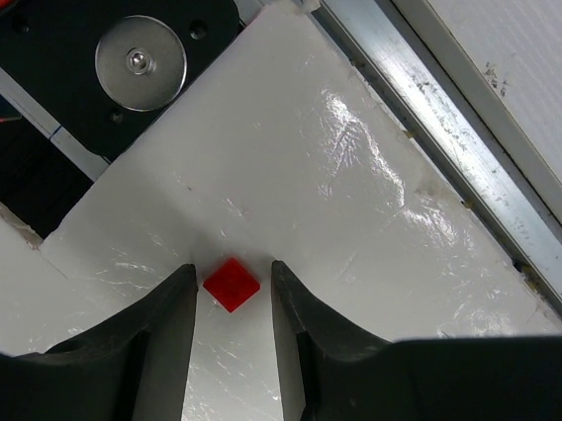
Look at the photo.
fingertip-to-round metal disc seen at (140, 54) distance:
8.2 centimeters.
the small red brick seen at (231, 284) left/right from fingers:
Left 0.1 centimeters.
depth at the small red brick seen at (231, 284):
15.1 centimeters.
